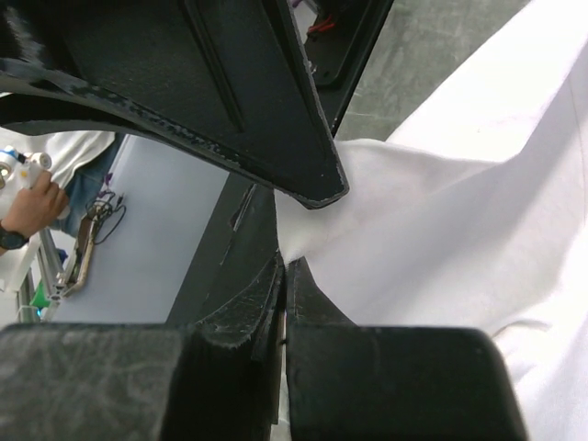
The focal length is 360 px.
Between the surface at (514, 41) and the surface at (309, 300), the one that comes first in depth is the surface at (309, 300).
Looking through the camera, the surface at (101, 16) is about 89mm away.
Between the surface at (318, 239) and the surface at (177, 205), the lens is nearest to the surface at (318, 239).
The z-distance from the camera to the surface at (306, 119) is 104mm.
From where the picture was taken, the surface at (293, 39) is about 96mm away.
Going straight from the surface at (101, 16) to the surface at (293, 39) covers 48mm.
